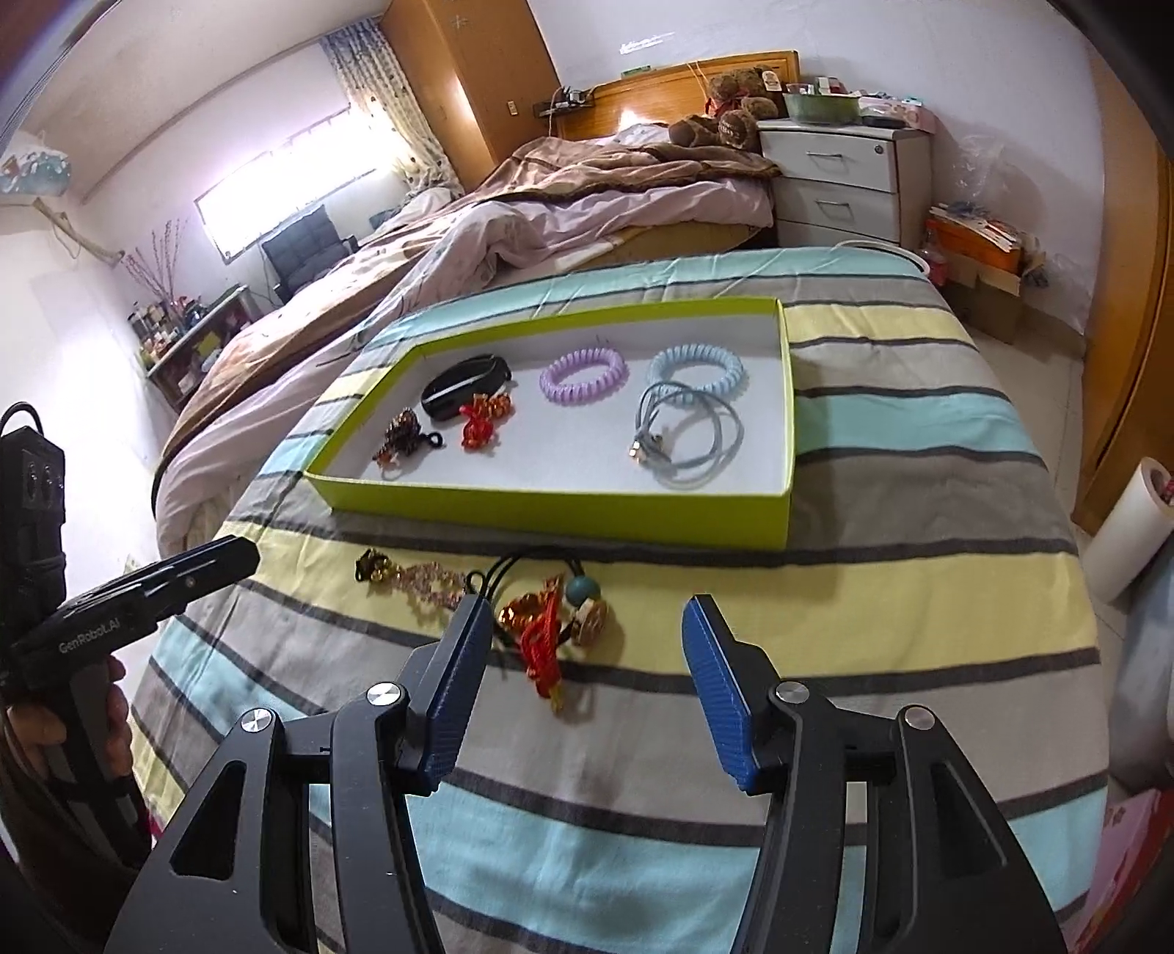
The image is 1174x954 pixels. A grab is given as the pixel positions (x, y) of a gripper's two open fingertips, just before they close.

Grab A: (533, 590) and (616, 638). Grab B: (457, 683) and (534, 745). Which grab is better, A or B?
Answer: A

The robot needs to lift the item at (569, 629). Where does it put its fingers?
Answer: [[516, 602], [621, 658]]

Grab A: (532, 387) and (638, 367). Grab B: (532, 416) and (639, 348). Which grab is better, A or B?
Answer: A

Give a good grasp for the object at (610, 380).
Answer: [[525, 395], [643, 361]]

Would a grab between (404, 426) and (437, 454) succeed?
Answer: Yes

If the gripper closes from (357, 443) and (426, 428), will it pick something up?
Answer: No

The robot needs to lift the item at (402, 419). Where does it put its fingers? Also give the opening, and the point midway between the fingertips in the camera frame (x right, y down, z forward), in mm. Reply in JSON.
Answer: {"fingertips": [[369, 455], [453, 423]], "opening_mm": 69, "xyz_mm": [-116, -35, 283]}

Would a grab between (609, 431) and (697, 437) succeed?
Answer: Yes

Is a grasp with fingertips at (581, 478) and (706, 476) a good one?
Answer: No

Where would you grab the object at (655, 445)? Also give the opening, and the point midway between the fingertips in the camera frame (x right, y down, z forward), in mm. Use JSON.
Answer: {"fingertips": [[621, 429], [686, 437]], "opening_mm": 35, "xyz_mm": [34, -29, 219]}

